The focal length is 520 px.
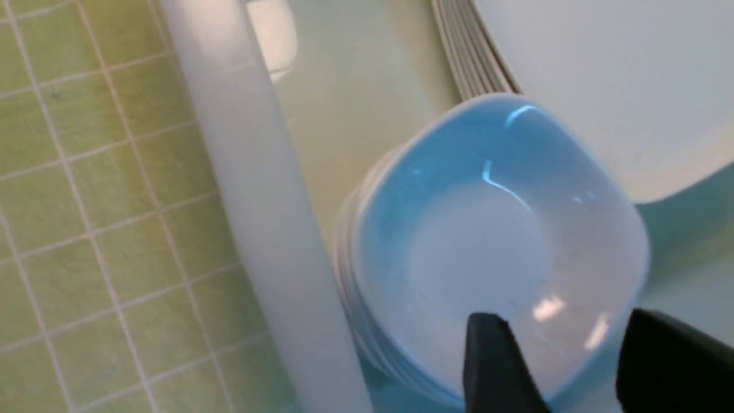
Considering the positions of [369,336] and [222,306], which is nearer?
[369,336]

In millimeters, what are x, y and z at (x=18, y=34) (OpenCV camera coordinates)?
(-212, -107, 307)

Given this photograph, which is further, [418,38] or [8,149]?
[418,38]

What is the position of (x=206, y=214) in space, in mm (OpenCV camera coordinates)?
(-104, -1, 317)

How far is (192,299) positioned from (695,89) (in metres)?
0.336

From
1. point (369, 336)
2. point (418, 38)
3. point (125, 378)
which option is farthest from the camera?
point (418, 38)

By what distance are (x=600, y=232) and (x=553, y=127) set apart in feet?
0.169

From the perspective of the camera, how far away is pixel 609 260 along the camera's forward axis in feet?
0.762

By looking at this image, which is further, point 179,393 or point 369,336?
point 179,393

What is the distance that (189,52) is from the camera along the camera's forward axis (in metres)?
0.184

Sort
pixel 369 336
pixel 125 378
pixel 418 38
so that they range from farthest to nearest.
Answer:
pixel 418 38 → pixel 125 378 → pixel 369 336

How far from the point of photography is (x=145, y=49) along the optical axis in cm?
32.2

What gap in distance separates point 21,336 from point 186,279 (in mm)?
91

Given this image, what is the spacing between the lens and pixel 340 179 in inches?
13.17

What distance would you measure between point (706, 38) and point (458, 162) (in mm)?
218

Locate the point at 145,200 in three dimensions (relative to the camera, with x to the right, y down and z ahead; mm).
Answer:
(-138, -9, 310)

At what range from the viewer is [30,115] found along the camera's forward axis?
0.303 m

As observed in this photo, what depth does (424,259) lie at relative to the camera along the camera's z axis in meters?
0.239

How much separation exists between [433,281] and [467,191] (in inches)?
1.80

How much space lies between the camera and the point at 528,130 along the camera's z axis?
0.230 metres

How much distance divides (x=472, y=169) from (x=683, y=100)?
17.7cm

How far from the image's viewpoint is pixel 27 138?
0.987 feet

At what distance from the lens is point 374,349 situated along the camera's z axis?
217 mm
